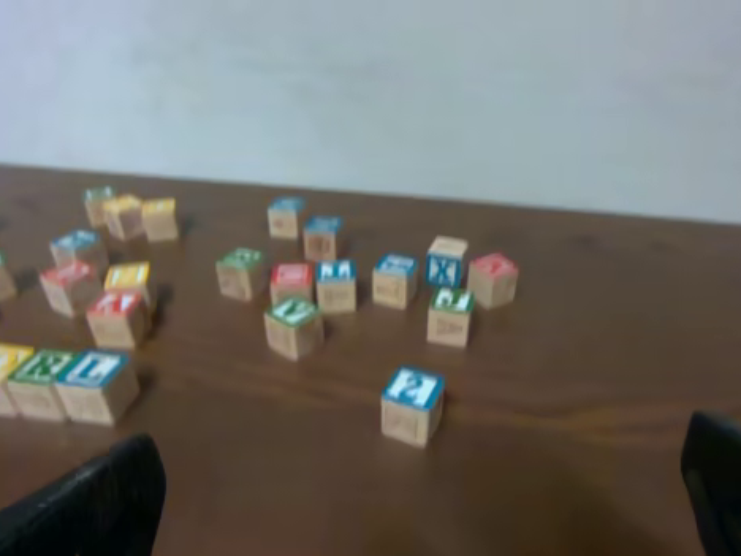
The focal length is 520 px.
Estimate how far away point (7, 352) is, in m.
0.32
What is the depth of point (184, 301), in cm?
42.3
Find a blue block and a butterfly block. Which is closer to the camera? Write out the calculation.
Blue block: at (415, 388), depth ≈ 30.2 cm
Butterfly block: at (295, 330), depth ≈ 35.3 cm
Comparison: 30.2 < 35.3
Closer: blue block
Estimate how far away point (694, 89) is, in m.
0.51
